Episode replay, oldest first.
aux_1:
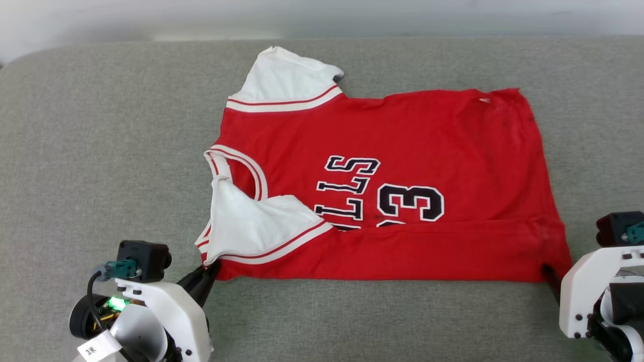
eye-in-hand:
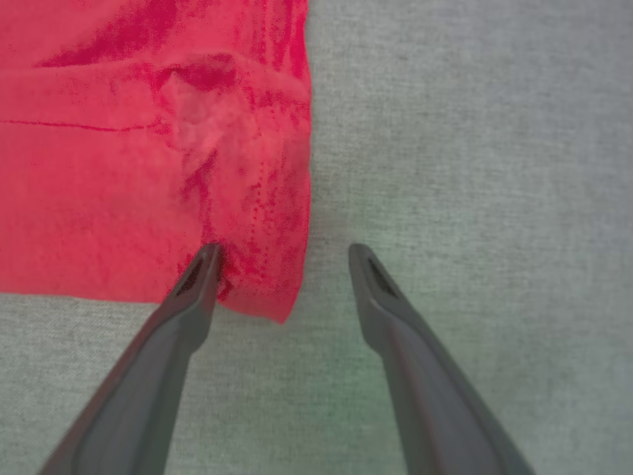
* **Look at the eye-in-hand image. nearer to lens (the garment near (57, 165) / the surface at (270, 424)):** the garment near (57, 165)
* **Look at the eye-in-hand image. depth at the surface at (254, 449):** 0.116 m
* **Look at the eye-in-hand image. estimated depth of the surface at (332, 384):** 0.118 m
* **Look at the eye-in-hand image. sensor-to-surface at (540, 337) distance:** 0.128 m
